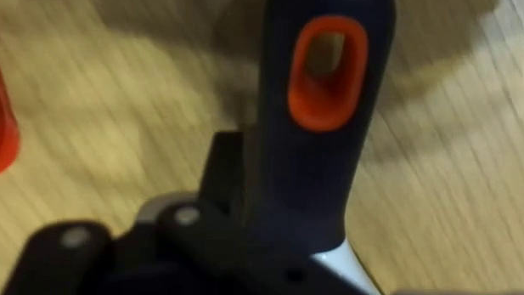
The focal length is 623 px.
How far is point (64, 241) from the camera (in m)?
0.105
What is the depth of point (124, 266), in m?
0.110
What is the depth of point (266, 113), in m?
0.195
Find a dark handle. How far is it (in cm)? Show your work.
Pixel: (305, 178)
Edges: (258, 89), (371, 116)
Apparent span = √((371 - 258)² + (116 - 89)²) = 116 px
True span ≈ 3.5 cm
Distance from the camera = focal length × true span / apparent span = 623 × 3.5 / 116 = 18.8 cm
